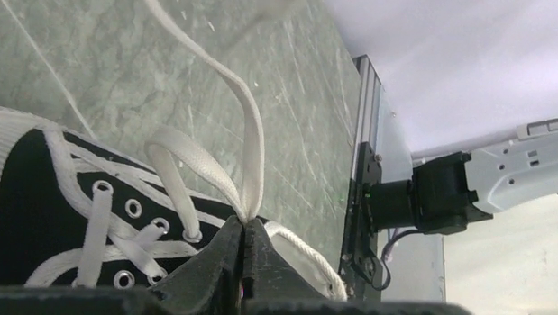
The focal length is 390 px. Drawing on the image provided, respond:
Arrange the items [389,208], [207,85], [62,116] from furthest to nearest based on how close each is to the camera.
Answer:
1. [389,208]
2. [207,85]
3. [62,116]

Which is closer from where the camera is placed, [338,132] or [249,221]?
[249,221]

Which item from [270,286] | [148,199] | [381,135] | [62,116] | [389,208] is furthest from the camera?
[381,135]

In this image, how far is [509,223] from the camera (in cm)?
143.5

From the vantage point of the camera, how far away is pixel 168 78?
269mm

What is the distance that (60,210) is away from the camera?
14.3 cm

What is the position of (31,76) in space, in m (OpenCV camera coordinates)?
(-0.122, -0.040, 0.187)

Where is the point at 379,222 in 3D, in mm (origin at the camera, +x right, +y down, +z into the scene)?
(132, 86, 514)

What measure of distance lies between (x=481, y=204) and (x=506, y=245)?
4.368 ft

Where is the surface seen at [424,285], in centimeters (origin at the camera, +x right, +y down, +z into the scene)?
(28.2, 25.1, 75.5)

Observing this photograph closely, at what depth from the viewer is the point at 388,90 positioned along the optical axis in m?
0.751

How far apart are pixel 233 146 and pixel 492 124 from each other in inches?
25.32

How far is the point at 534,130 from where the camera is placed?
2.503 ft

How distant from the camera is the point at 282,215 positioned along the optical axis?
1.184 feet

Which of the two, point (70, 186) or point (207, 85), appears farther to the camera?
point (207, 85)

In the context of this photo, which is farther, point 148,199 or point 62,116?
point 62,116

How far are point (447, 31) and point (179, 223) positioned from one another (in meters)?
0.602

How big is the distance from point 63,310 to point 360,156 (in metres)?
0.547

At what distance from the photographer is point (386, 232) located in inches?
21.77

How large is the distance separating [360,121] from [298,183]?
24.5cm

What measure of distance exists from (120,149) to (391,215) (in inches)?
14.79

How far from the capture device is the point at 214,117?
12.00 inches

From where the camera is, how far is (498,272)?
1737mm
